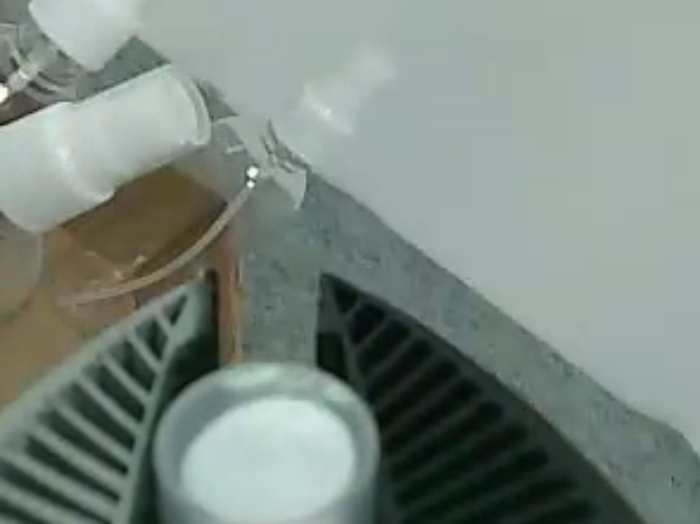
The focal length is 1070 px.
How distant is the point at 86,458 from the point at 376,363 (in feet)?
0.096

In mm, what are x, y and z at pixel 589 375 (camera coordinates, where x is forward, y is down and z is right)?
(763, 80, 169)

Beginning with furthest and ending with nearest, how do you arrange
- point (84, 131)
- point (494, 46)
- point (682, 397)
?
point (682, 397) > point (494, 46) > point (84, 131)

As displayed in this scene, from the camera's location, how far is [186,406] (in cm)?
10.5

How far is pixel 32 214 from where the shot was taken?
21.3cm

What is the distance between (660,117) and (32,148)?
460 millimetres

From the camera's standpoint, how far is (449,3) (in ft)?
1.738

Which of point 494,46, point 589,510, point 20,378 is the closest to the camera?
point 589,510

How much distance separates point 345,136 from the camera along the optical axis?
1.115ft

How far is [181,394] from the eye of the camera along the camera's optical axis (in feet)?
0.348

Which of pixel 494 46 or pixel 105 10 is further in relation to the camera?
pixel 494 46

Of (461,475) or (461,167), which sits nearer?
(461,475)

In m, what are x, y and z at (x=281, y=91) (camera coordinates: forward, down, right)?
(0.557, -0.090, -0.036)

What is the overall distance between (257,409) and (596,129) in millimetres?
523

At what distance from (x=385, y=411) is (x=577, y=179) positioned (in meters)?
0.541

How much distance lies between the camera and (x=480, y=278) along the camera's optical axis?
677 millimetres

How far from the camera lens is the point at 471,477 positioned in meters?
0.097

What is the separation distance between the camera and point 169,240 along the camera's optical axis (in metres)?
0.399

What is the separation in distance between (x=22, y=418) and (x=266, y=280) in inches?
15.65

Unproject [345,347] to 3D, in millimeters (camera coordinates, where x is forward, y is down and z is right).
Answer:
(111, 9, 0)

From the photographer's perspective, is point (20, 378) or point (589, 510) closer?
point (589, 510)

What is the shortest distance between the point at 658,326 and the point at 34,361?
0.493m

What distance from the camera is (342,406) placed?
102 mm
